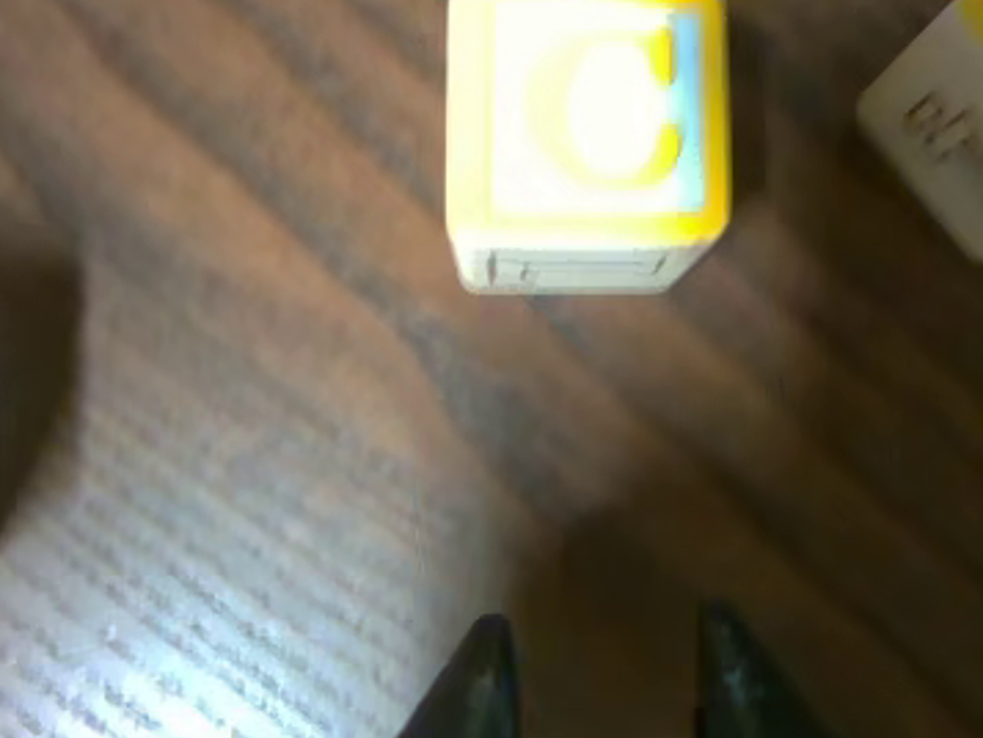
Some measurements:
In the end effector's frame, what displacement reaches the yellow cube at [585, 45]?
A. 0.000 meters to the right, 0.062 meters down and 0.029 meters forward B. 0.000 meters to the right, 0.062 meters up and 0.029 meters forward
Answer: B
